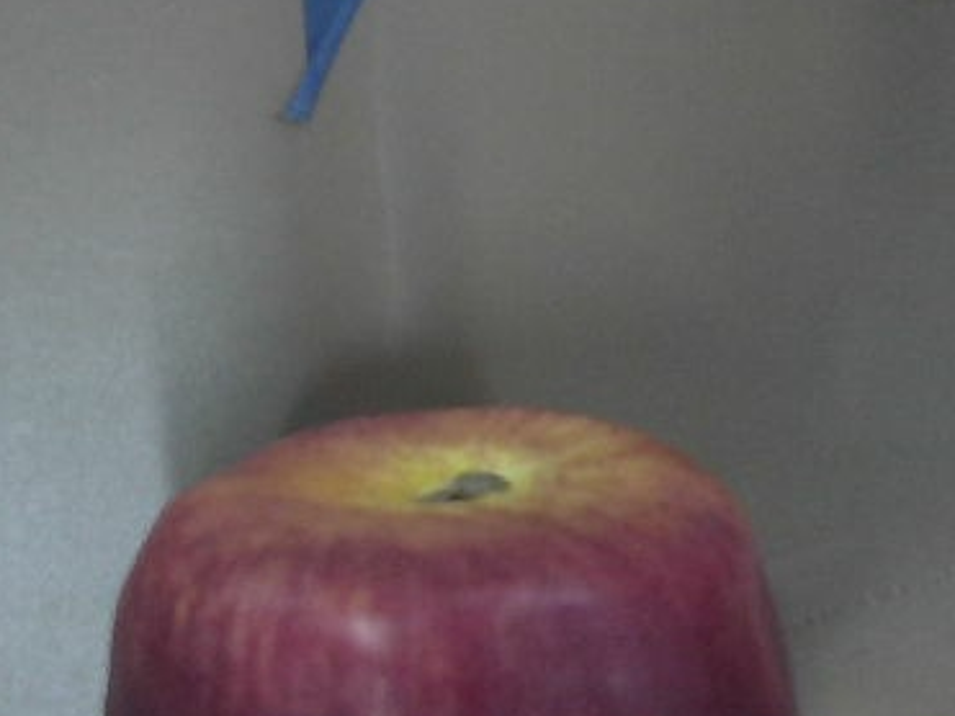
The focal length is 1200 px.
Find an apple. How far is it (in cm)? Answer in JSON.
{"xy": [451, 686], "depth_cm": 12.3}
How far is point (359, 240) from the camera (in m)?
0.164
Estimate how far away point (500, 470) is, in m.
0.154
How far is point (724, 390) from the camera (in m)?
0.165
